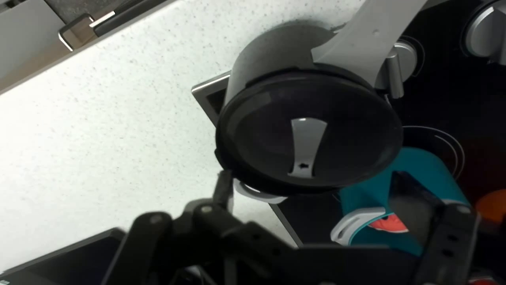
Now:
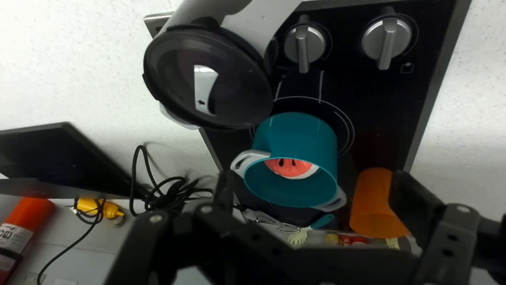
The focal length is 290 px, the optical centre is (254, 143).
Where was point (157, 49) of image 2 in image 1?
[235, 114]
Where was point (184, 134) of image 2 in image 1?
[247, 209]
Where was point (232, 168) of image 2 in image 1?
[334, 238]
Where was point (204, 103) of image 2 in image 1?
[308, 165]
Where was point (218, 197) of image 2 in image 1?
on the gripper
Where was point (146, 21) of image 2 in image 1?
[194, 93]
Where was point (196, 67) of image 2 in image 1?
[294, 122]
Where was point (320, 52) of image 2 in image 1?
[412, 68]
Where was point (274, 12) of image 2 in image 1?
[391, 21]
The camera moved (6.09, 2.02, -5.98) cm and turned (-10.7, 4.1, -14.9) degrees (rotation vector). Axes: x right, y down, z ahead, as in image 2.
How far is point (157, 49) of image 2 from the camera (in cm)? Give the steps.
In image 1: (235, 114)
Lens distortion: small
Corrected for the turn = (235, 114) rotated by (10.7, -4.1, 14.9) degrees = (229, 51)
Disparity in x = 229 - 157 = 72 px
Pixels from centre = 229 - 254 = -25 px
Depth = (focal length * move right - pixels from centre * move ahead) / disparity = (290 * 6.09 - (-25) * (-5.98)) / 72 = (1766.1 - 149.5) / 72 = 1616.6 / 72 = 22.5 cm
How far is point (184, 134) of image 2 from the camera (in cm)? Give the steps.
In image 1: (247, 209)
Lens distortion: small
Corrected for the turn = (247, 209) rotated by (10.7, -4.1, 14.9) degrees = (217, 148)
Disparity in x = 217 - 184 = 33 px
Pixels from centre = 217 - 254 = -37 px
Depth = (focal length * move right - pixels from centre * move ahead) / disparity = (290 * 6.09 - (-37) * (-5.98)) / 33 = (1766.1 - 221.26) / 33 = 1544.84 / 33 = 46.8 cm
